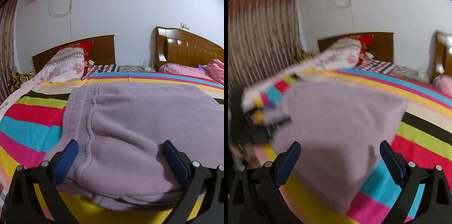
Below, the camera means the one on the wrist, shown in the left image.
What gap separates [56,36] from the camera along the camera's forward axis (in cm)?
121.5

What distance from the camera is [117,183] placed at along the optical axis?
73 millimetres

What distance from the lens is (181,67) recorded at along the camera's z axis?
3.421 ft

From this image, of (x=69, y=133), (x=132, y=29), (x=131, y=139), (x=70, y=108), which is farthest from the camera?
(x=132, y=29)

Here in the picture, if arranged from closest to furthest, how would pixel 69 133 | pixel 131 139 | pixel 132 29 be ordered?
pixel 131 139 → pixel 69 133 → pixel 132 29

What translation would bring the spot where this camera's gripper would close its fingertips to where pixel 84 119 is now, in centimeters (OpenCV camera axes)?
(-4.6, -2.7, 0.6)

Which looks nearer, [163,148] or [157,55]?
[163,148]

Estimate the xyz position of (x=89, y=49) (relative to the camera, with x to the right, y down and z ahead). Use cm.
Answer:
(-32.4, -85.4, 125.4)

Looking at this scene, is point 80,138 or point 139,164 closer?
point 139,164

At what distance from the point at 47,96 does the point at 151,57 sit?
1574mm

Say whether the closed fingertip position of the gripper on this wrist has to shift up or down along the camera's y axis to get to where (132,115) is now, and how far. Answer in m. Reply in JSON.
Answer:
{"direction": "up", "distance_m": 0.033}

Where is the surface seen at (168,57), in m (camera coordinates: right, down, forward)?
(0.769, -0.786, 1.210)

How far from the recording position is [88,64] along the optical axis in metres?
1.194

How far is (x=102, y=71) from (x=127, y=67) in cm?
40.1

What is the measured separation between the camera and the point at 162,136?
107 millimetres

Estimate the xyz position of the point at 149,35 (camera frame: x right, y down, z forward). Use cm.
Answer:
(52.8, -113.2, 120.7)

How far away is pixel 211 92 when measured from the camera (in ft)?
0.931

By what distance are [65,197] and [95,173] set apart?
0.224 feet

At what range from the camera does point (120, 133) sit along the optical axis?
0.112 m

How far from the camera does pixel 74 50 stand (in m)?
1.065

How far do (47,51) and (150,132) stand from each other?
1.940 m

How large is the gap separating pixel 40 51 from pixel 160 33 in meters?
1.944

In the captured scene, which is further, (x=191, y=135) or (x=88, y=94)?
(x=88, y=94)

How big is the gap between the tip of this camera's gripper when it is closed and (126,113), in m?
0.036

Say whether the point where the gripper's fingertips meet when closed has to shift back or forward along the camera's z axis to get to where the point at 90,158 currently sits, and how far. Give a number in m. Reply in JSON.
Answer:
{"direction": "back", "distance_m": 0.033}

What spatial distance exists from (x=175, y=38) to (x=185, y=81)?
1.323m

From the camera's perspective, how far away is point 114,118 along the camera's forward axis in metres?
0.131
